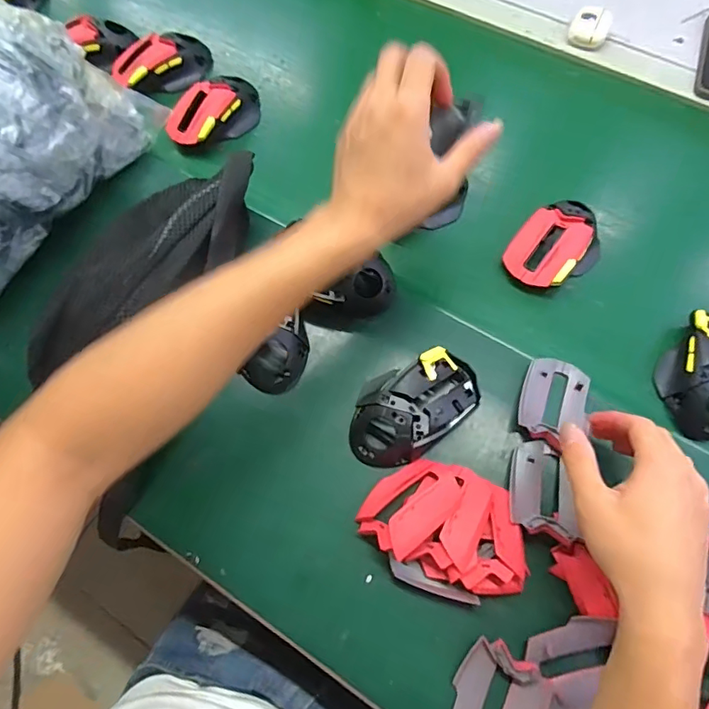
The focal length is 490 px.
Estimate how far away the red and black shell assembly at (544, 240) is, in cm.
48.0
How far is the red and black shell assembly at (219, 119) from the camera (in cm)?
55.6
